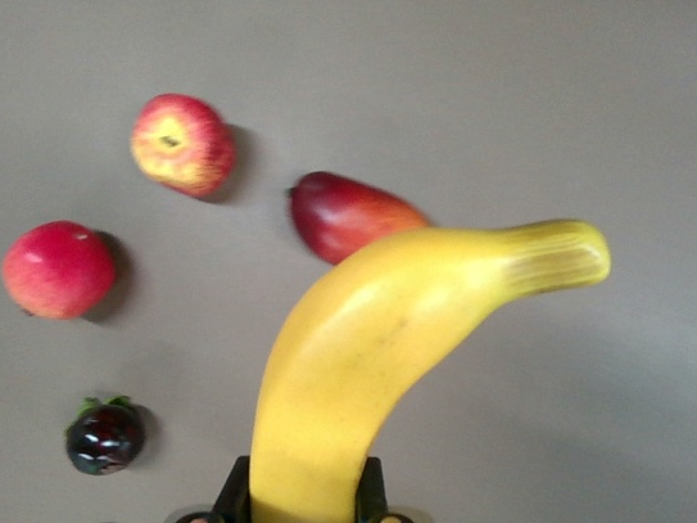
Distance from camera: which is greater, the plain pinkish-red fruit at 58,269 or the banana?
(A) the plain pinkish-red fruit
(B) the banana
(A) the plain pinkish-red fruit
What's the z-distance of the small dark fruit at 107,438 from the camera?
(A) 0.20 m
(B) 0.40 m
(B) 0.40 m
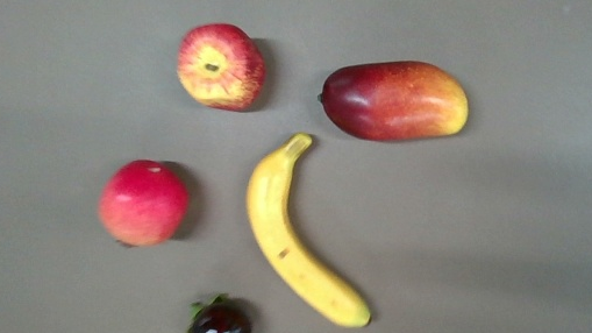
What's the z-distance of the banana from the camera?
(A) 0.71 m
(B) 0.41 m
(B) 0.41 m
